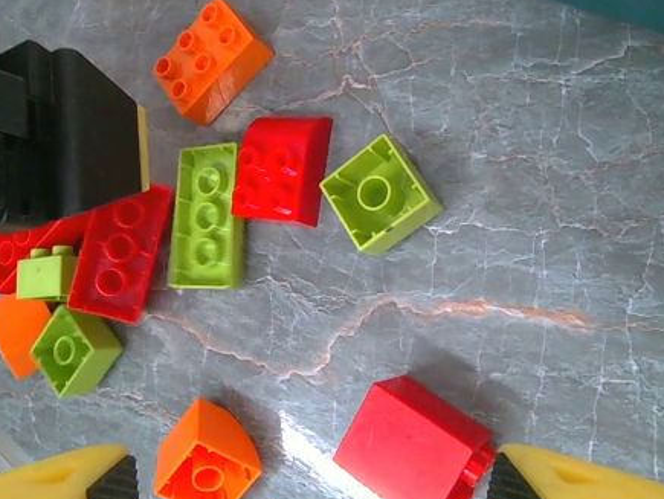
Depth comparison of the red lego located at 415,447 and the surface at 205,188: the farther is the surface at 205,188.
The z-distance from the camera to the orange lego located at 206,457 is 9.4 inches.
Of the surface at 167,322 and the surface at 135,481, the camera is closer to the surface at 135,481.
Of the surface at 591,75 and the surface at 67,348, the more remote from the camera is the surface at 67,348.
